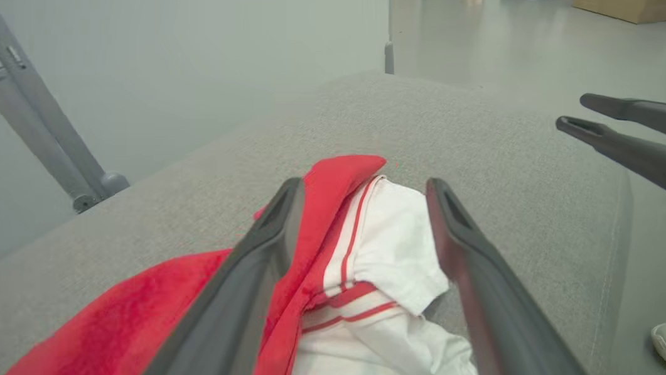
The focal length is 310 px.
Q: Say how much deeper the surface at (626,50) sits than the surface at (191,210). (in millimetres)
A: 1176 mm
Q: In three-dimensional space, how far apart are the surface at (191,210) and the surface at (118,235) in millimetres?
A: 62 mm
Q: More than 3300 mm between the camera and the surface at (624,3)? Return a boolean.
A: false
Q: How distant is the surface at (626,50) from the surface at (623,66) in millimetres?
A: 269 mm
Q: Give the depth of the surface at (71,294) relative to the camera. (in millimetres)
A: 238 mm
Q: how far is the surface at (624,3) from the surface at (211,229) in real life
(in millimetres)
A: 2803 mm
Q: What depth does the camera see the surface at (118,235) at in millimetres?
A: 284 mm
